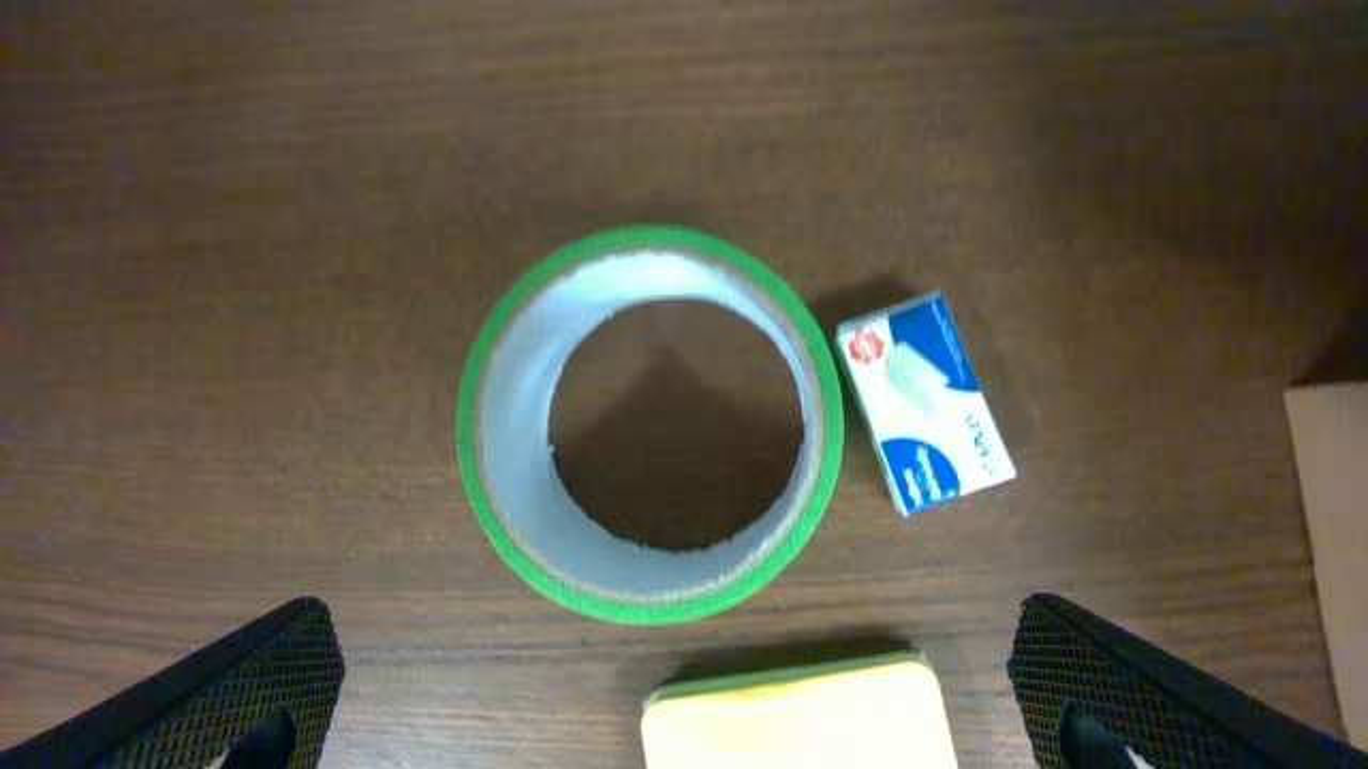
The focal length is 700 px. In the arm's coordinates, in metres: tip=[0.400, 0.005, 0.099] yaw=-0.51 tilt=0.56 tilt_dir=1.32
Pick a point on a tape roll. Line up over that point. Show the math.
Tape roll: at (629, 584)
Spot straight below the gripper: (725, 555)
Offset right in the image ≈ -0.023 m
Offset up in the image ≈ -0.007 m
Image right, in the arm's axes = (cos(yaw), sin(yaw)) = (cos(-0.51), sin(-0.51)) = (0.873, -0.488)
Image up, in the arm's axes = (-sin(yaw), cos(yaw)) = (0.488, 0.873)
Move = offset right × image right + offset up × image up = -0.023 × (0.873, -0.488) + (-0.007) × (0.488, 0.873) = (-0.023, 0.005) m
New position = tip + move = (0.400, 0.005) + (-0.023, 0.005) = (0.377, 0.010) m
Distance to move = √((-0.023)² + 0.005²) = 0.024 m
Lined up to begin with (within 0.02 m)? 0.024 ≥ 0.02, so no
